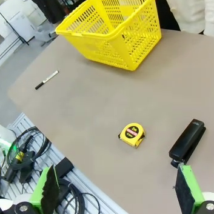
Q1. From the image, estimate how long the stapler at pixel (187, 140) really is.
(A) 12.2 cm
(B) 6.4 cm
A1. A

